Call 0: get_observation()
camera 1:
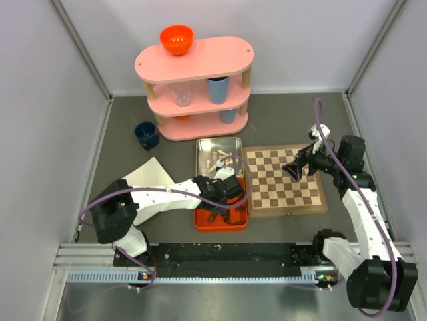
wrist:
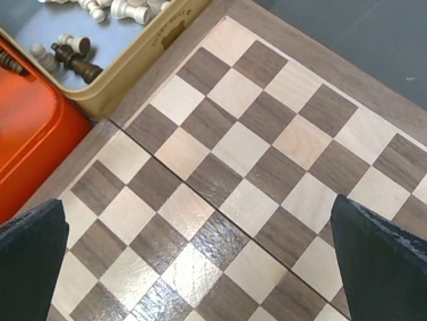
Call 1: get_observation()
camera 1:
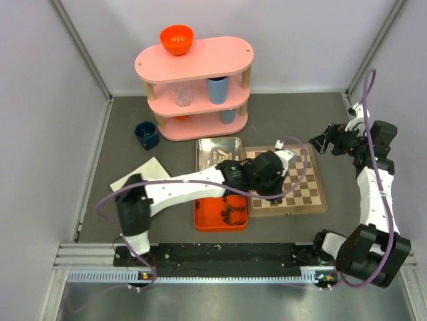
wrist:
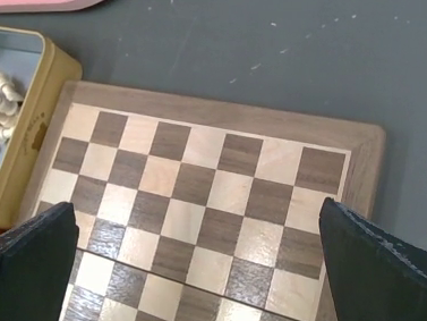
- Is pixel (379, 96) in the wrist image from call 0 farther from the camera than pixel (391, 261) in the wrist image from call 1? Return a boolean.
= true
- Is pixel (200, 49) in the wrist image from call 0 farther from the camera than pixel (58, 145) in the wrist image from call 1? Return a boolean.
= false
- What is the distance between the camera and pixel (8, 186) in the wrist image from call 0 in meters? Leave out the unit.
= 0.307
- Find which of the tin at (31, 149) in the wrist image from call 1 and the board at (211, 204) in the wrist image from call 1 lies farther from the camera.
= tin
